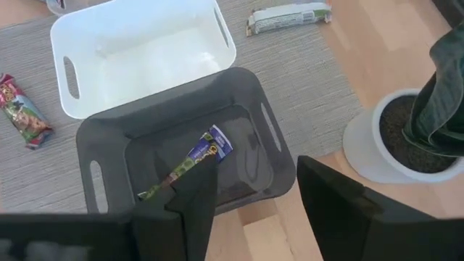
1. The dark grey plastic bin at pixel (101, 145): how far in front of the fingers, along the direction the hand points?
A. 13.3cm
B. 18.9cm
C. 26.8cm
A. 13.3cm
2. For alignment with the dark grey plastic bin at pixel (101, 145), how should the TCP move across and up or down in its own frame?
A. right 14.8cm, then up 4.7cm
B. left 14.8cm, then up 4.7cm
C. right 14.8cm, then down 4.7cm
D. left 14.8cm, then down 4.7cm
D. left 14.8cm, then down 4.7cm
